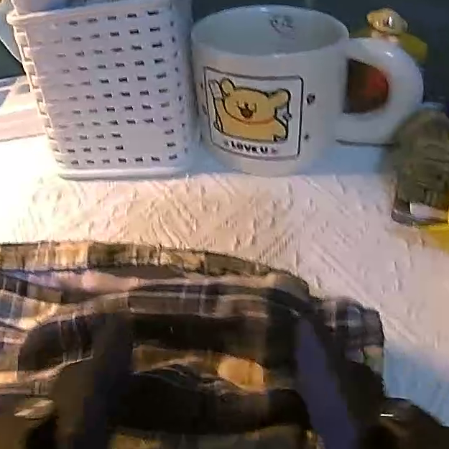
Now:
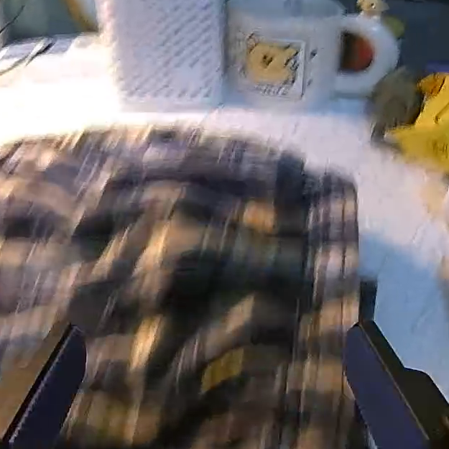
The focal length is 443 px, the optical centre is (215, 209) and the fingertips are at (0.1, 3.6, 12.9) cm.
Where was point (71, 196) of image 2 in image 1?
out of view
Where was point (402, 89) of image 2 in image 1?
[436, 149]
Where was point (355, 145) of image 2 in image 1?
[373, 230]
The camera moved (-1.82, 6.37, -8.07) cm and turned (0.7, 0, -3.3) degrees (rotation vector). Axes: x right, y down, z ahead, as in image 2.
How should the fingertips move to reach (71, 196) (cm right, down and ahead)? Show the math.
In image 1: out of view, so can't triangulate
Depth ≈ 22.4 cm
Right of the camera ≈ -7.6 cm
Down from the camera ≈ -0.7 cm
From the fingertips = (right, down, depth) - fingertips = (-7.6, -0.7, 22.4) - (0.1, 3.6, 12.9) = (-7.7, -4.3, 9.5) cm
Between the fingers? no
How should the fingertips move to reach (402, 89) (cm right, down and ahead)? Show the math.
In image 1: (436, 149)
Lens distortion: too large to triangulate
Depth ≈ 29.6 cm
Right of the camera ≈ 13.7 cm
Down from the camera ≈ -8.8 cm
From the fingertips = (right, down, depth) - fingertips = (13.7, -8.8, 29.6) - (0.1, 3.6, 12.9) = (13.6, -12.4, 16.7) cm
Between the fingers? no
